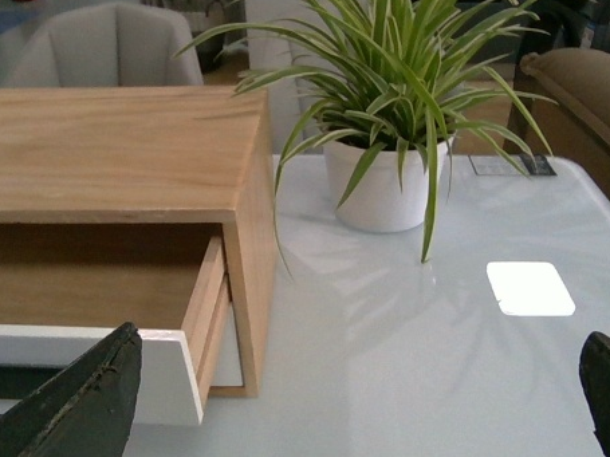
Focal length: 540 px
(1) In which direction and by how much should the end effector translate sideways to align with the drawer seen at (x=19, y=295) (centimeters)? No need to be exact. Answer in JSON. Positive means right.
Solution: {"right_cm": -25}
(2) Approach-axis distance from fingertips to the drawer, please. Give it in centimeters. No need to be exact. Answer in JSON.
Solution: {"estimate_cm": 27}
